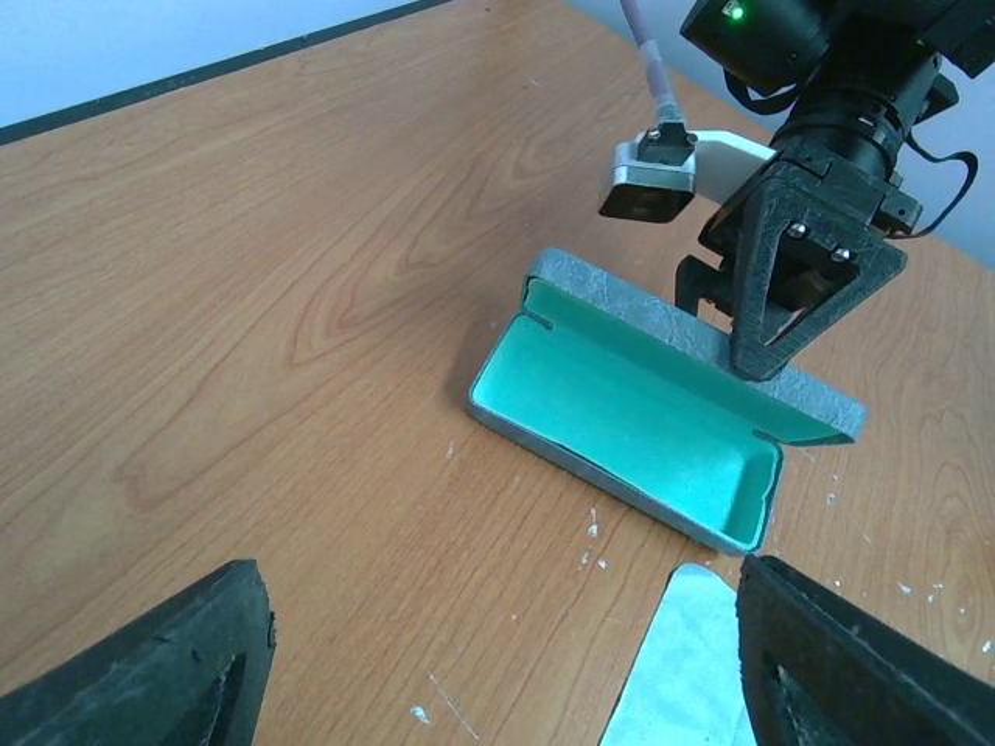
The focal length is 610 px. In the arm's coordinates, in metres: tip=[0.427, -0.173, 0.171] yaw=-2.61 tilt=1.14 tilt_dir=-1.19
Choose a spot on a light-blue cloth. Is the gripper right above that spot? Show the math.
Light-blue cloth: pixel (681, 695)
Where the gripper would land: (362, 744)
Gap right in the image: about 0.134 m
Gap up in the image: about 0.025 m
Image right, in the arm's axes = (cos(yaw), sin(yaw)) = (cos(-2.61), sin(-2.61)) = (-0.862, -0.507)
Image up, in the arm's axes = (-sin(yaw), cos(yaw)) = (0.507, -0.862)
Move = gap right * image right + gap up * image up = 0.134 * (-0.862, -0.507) + 0.025 * (0.507, -0.862) = (-0.103, -0.089) m
Goal = tip + move = (0.427, -0.173) + (-0.103, -0.089) = (0.324, -0.262) m
Distance to move = sqrt((-0.103)^2 + (-0.089)^2) = 0.136 m
Lined up (within 0.02 m)? 0.136 >= 0.02, so no
